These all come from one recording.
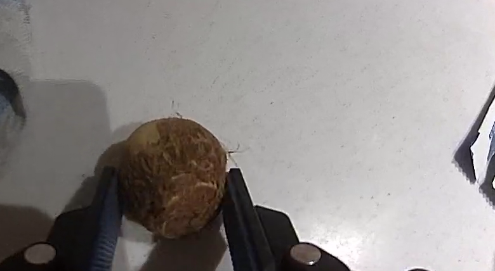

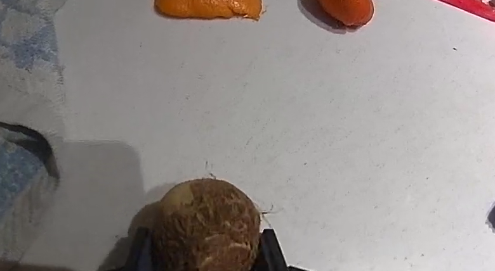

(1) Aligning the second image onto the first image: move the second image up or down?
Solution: up
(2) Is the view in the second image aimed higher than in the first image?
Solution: yes
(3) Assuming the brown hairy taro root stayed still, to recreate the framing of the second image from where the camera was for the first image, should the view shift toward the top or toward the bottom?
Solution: toward the top
